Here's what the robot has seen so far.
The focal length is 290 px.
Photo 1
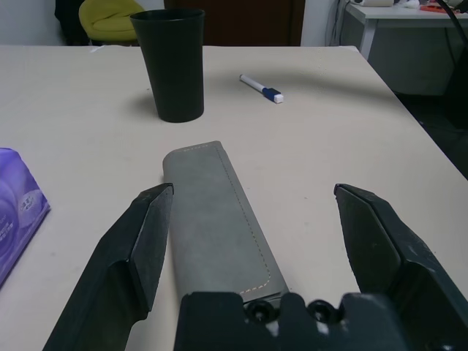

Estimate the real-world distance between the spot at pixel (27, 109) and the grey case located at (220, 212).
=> 373 millimetres.
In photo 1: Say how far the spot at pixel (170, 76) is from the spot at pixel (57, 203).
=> 173 millimetres.
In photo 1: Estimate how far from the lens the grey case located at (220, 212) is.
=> 191 millimetres.
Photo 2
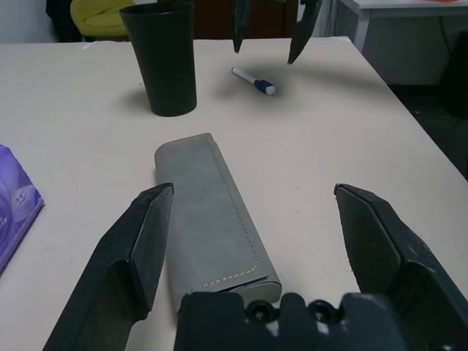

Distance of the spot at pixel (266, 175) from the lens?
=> 259 millimetres.
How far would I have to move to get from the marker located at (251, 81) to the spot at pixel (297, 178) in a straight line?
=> 229 millimetres.
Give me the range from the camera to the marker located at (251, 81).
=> 432 millimetres.
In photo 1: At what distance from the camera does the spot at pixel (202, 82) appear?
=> 355 millimetres.
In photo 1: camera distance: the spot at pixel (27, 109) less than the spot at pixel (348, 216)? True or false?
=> False.
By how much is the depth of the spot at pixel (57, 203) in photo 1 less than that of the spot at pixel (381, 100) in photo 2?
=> 125 millimetres.
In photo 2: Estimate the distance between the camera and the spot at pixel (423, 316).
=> 72 millimetres.
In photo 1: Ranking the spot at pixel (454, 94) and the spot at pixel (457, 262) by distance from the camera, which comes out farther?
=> The spot at pixel (454, 94).
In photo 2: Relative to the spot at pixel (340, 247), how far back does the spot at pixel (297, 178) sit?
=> 60 millimetres.
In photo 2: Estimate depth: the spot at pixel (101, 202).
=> 242 millimetres.
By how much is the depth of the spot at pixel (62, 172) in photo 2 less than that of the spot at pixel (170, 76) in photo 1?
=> 43 millimetres.
